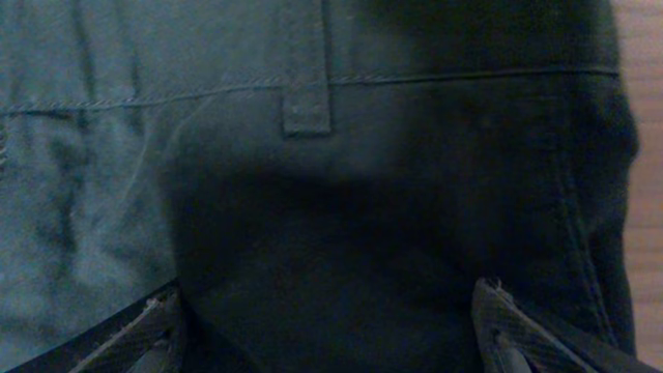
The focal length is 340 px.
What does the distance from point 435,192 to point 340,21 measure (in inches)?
2.37

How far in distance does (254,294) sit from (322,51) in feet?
0.252

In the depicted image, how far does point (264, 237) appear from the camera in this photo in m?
0.100

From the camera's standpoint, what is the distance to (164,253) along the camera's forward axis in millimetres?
101

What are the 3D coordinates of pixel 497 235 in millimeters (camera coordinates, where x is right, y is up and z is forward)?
(50, -15, 98)

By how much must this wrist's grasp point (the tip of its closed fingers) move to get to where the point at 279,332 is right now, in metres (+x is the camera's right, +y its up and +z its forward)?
(-0.014, -0.008, 0.003)

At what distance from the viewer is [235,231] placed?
0.101m

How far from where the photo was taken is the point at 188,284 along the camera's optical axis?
9.9 cm

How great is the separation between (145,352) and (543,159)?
0.390 ft

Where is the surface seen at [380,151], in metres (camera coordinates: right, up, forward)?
(0.015, 0.010, 0.100)

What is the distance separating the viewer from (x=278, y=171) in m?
0.100

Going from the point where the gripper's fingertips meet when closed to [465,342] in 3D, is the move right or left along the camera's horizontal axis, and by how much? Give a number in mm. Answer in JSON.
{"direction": "right", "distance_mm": 40}

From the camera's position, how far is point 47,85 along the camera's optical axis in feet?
0.353

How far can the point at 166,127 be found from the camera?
10.5cm

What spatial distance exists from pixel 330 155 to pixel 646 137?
0.313ft

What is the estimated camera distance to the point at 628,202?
99mm

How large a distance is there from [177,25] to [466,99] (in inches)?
3.71

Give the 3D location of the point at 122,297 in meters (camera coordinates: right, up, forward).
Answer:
(-0.062, -0.034, 0.100)

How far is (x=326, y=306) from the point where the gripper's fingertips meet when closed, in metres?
0.003

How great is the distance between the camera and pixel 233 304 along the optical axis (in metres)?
0.098

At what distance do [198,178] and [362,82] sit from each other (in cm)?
5.8
